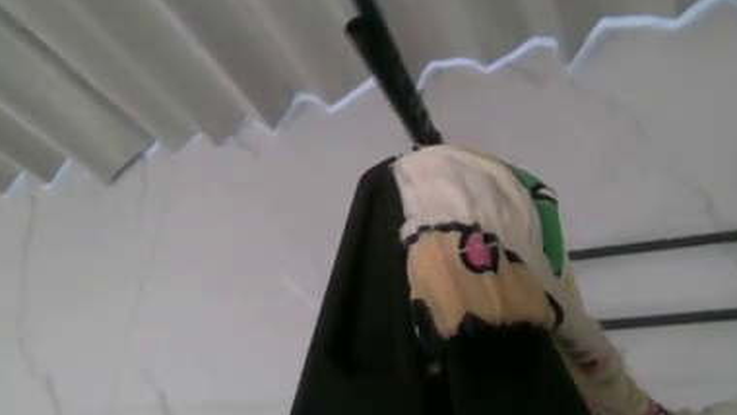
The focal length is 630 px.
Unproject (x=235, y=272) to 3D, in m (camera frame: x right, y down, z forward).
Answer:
(-0.321, 0.159, 1.517)

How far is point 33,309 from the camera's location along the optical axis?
1715mm

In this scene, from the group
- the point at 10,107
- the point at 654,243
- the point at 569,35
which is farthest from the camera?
the point at 10,107

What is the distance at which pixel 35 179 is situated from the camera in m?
2.002

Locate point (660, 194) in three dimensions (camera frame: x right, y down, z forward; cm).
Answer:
(56.0, -2.4, 121.1)

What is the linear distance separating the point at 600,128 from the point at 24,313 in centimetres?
157.2

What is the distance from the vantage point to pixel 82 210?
1853 millimetres

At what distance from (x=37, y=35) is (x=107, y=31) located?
0.614ft

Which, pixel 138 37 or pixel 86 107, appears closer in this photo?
pixel 138 37

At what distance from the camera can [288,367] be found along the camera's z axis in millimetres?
1324

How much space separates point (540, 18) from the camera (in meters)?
1.413

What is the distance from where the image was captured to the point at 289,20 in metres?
1.473

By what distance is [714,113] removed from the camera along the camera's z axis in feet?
4.111

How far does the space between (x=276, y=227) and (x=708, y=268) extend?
928 mm

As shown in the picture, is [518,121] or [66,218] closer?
[518,121]

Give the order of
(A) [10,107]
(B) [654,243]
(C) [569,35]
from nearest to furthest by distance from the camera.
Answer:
(B) [654,243]
(C) [569,35]
(A) [10,107]

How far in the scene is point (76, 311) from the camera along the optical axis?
1.655 metres

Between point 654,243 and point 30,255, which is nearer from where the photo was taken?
point 654,243

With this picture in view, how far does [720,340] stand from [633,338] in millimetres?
133

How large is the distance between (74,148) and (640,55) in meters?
1.523

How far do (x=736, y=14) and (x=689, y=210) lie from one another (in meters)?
0.492

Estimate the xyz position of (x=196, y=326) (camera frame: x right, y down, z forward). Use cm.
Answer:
(-40.5, 28.3, 147.8)

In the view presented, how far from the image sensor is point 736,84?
126.6 cm
